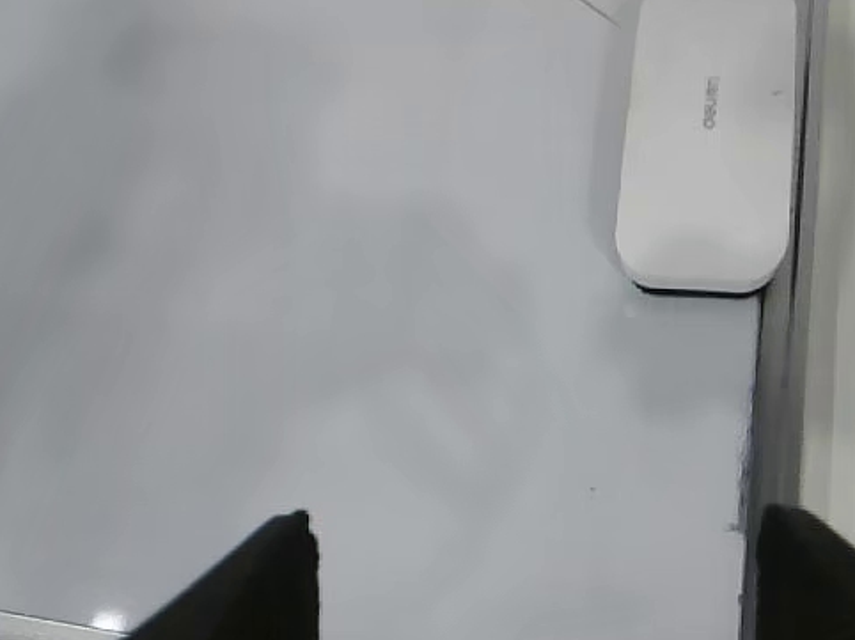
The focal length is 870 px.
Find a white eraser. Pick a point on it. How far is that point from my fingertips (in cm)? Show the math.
Where the fingertips would meet: pixel (531, 566), depth ≈ 12.1 cm
White eraser: pixel (710, 119), depth ≈ 32.6 cm
Forward = object depth − fingertip depth = 32.6 − 12.1 = 20.5 cm
Right of the fingertips ≈ 6.5 cm
Down from the fingertips ≈ -12.4 cm
Total distance = √(forward² + right² + down²) = √(20.5² + 6.5² + (-12.4)²) = 24.8 cm
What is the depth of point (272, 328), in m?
0.351
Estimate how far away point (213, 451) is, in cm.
33.5
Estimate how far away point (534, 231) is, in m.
0.352
